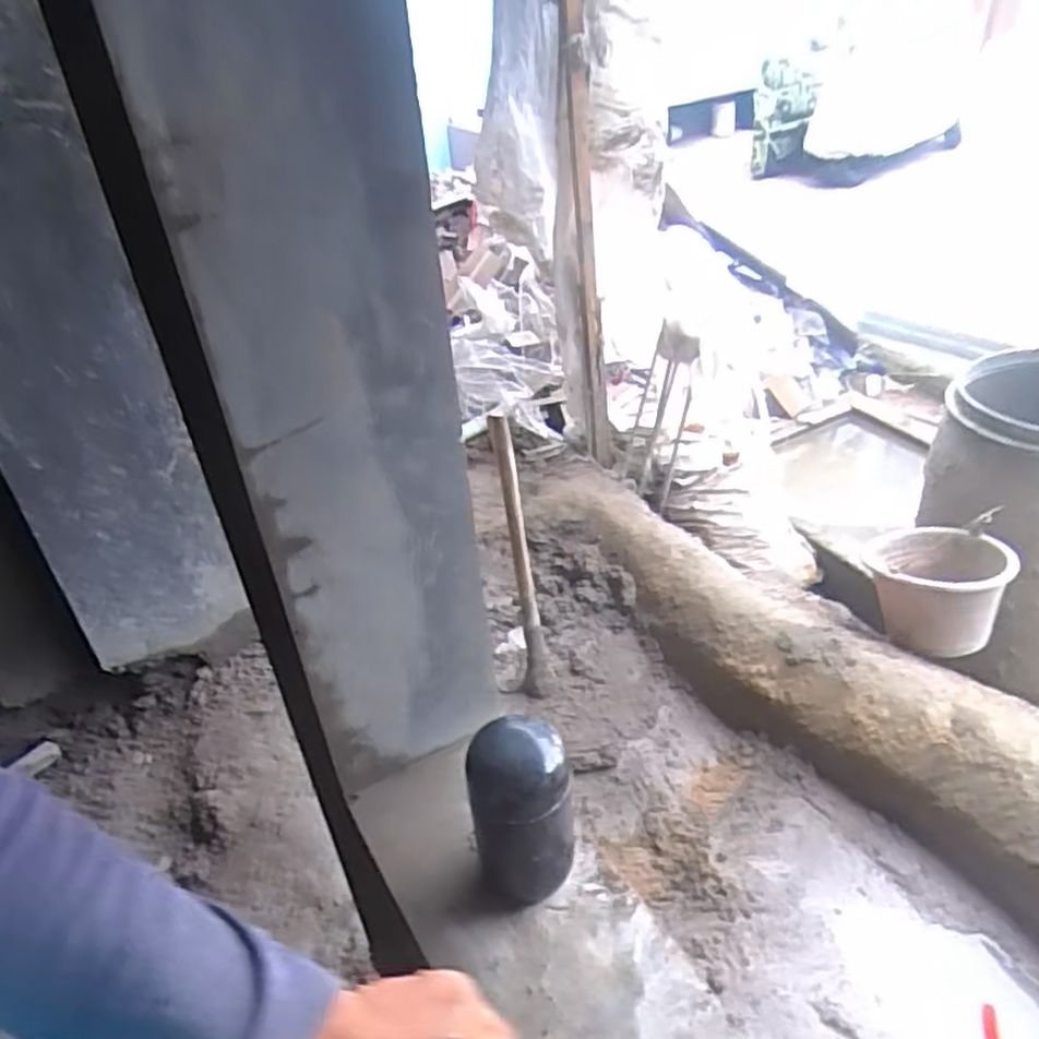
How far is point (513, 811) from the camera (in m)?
0.512
